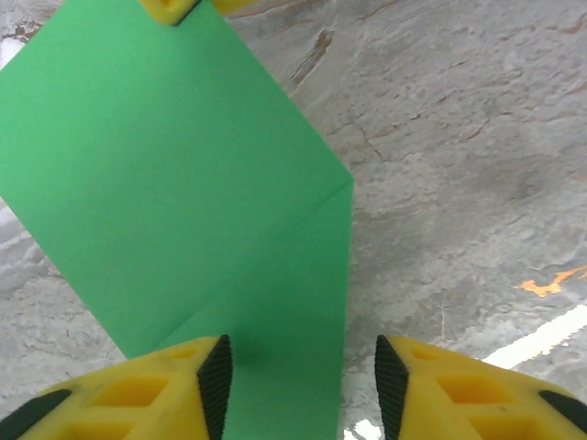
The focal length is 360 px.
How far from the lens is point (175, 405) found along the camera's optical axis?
0.058 metres

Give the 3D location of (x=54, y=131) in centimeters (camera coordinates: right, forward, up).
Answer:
(-7.5, 11.0, 2.8)

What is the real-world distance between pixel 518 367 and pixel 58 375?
184 mm

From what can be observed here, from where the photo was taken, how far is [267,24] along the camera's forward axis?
0.145 m

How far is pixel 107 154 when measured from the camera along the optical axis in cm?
10.8

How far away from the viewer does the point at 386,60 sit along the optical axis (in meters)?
0.133

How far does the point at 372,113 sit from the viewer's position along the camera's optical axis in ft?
0.438

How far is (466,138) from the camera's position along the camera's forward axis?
126 mm

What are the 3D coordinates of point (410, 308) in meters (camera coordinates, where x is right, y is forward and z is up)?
(0.040, 0.127, -0.031)

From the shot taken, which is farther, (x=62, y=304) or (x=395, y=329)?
(x=62, y=304)

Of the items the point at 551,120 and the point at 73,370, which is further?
the point at 73,370

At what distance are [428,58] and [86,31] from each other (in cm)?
11.3

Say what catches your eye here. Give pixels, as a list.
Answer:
- sheet [166,183]

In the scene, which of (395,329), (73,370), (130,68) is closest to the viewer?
(130,68)

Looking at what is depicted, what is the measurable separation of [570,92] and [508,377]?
0.104 meters

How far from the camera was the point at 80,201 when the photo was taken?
111mm

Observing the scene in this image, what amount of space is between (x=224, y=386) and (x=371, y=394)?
0.064 metres

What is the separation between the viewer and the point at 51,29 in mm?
107
